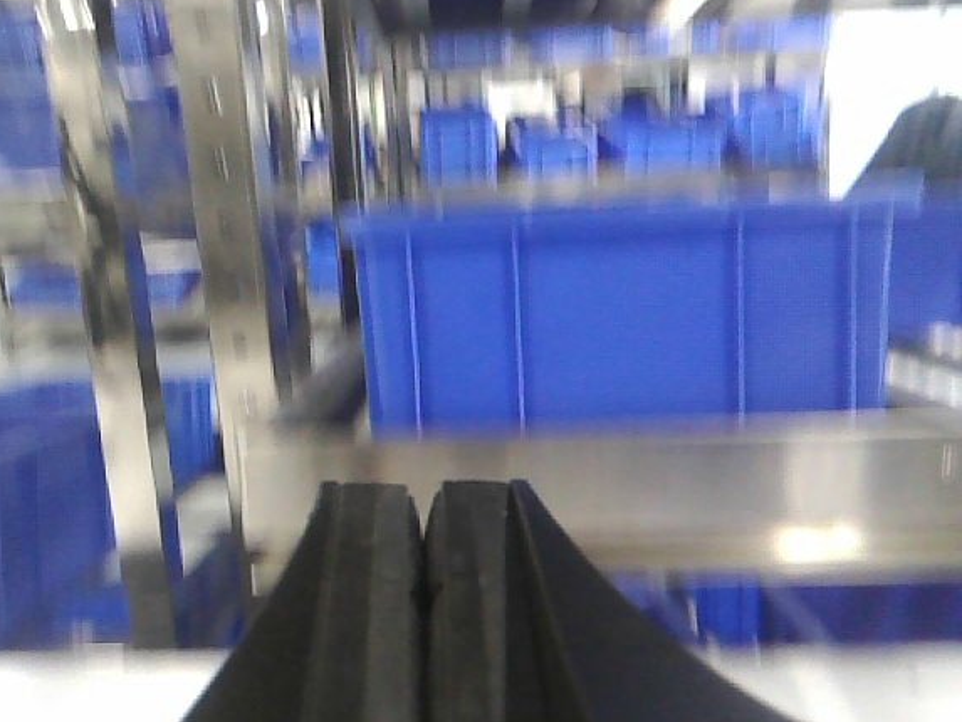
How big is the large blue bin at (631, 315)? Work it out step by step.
Actual size ≈ 32.6 cm
Opposite edges: (362, 319), (884, 312)
Size in the image = √((884 - 362)² + (319 - 312)²) = 522 px
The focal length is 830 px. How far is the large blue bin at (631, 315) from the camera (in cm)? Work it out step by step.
Depth = focal length × actual size / size in the image = 830 × 32.6 / 522 = 51.8 cm
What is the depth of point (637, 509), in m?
0.525
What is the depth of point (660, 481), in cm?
52.0
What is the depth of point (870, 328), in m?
0.519
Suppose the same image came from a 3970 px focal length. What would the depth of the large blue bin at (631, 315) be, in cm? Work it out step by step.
Depth = focal length × actual size / size in the image = 3970 × 32.6 / 522 = 247.9 cm
